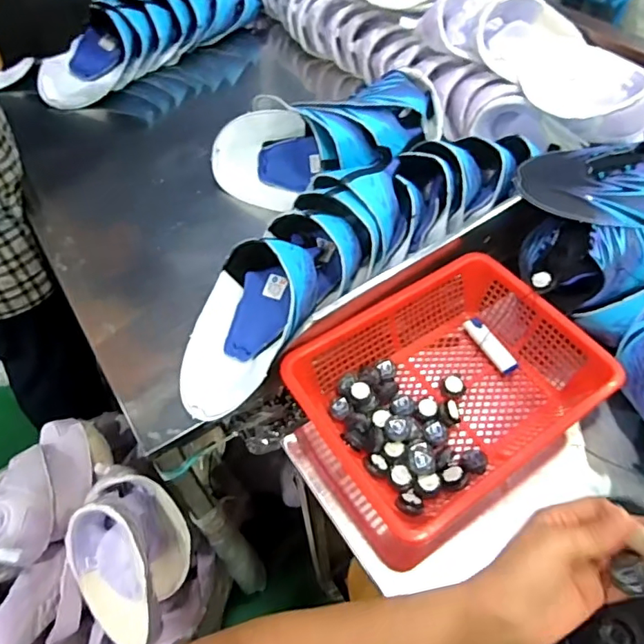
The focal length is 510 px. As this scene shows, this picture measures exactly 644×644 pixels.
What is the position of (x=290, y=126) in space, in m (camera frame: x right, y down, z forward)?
(-0.044, -0.290, 0.743)

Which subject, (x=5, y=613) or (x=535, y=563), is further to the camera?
(x=5, y=613)

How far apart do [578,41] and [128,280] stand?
2.690ft

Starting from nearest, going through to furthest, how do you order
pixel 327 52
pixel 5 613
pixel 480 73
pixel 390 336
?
1. pixel 390 336
2. pixel 5 613
3. pixel 480 73
4. pixel 327 52

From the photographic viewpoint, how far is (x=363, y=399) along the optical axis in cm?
56.4

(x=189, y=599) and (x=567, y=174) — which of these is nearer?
(x=567, y=174)

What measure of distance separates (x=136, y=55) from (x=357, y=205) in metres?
0.688

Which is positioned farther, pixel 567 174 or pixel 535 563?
pixel 567 174

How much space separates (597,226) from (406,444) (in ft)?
1.123

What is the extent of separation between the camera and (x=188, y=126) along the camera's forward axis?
1159mm

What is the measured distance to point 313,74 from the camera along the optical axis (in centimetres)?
108.1

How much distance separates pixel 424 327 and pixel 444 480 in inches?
7.47

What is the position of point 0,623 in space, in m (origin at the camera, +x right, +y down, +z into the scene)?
(-0.413, 0.388, 0.697)

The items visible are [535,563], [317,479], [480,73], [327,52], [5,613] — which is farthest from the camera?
[327,52]

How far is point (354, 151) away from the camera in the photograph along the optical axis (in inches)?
27.70

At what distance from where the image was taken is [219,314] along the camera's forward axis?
621mm

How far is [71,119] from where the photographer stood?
42.23 inches

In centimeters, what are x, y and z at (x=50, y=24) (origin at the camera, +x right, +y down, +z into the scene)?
(-34.6, -38.3, 65.7)

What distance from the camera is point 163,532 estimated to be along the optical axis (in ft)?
2.650

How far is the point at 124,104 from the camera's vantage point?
1.033 meters

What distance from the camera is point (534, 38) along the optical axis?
0.767m

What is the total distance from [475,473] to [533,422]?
0.336 feet

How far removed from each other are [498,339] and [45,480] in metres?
0.661
